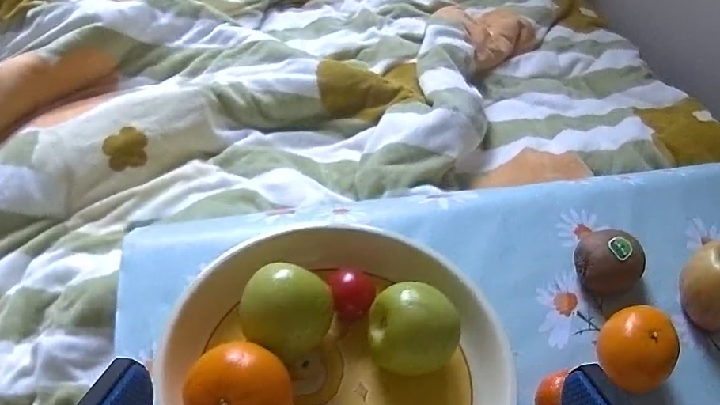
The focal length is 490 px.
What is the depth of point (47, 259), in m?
0.53
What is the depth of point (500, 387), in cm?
25.6
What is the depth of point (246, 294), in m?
0.26
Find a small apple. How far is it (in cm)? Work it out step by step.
Position in the image: (412, 328)
Opposite edges: (414, 282), (414, 375)
Size in the image = 375 - 282 = 93 px
True size ≈ 5.1 cm
Depth = focal length × true size / size in the image = 490 × 5.1 / 93 = 26.9 cm
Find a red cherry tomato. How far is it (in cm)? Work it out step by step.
Position in the image: (351, 285)
Opposite edges: (347, 268), (360, 318)
Size in the image = √((360 - 347)² + (318 - 268)²) = 52 px
True size ≈ 3.1 cm
Depth = focal length × true size / size in the image = 490 × 3.1 / 52 = 29.2 cm
